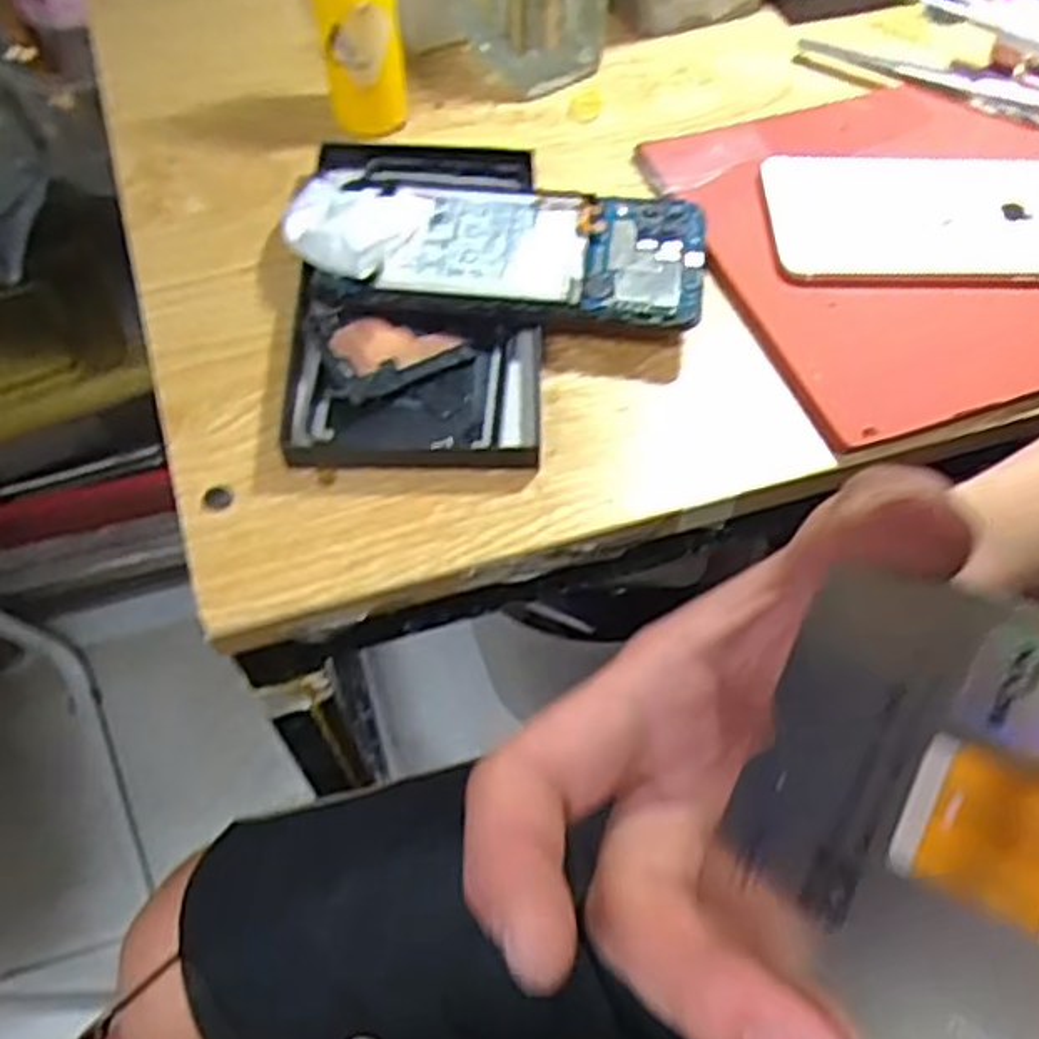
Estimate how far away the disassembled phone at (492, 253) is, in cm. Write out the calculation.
Opposite edges: (281, 232), (706, 268)
Actual span across the line of sight ≈ 17.7 cm
Span in the image = √((706 − 281)² + (268 − 232)²) = 427 px
Focal length ≈ 960 px
Depth = focal length × actual span ÷ span in the image = 960 × 17.7 ÷ 427 = 39.8 cm
